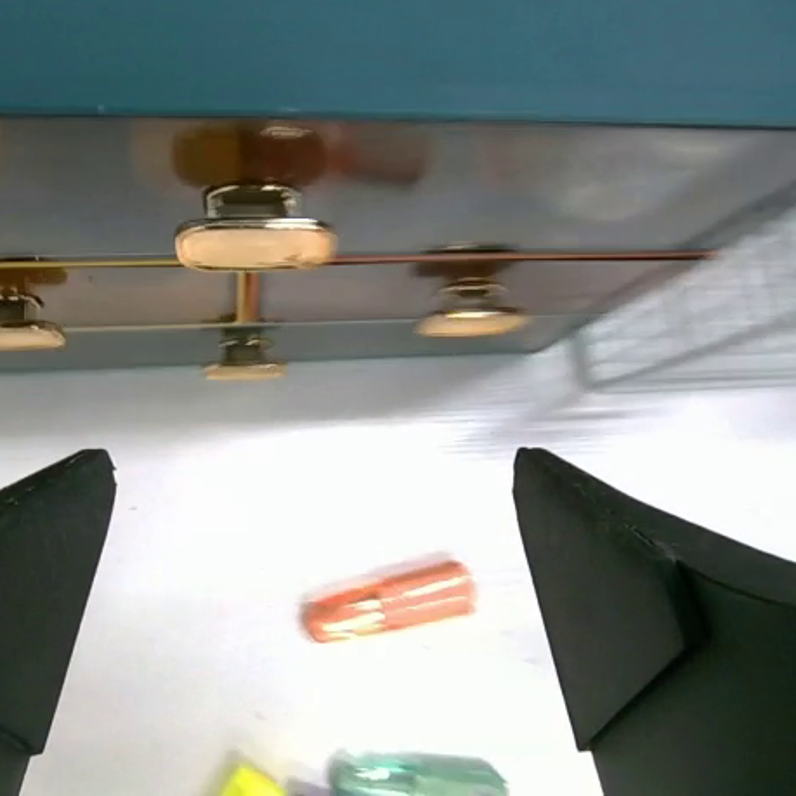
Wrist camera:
### Please estimate the fingertips' distance from the orange marker.
21.7 centimeters

